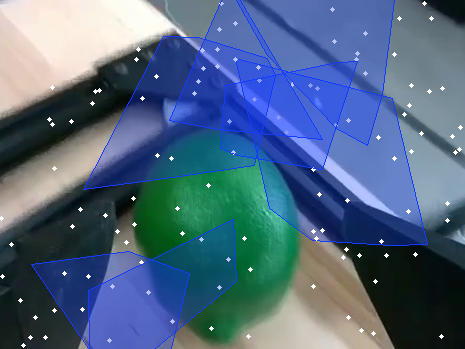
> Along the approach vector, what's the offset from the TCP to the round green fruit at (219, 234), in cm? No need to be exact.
1
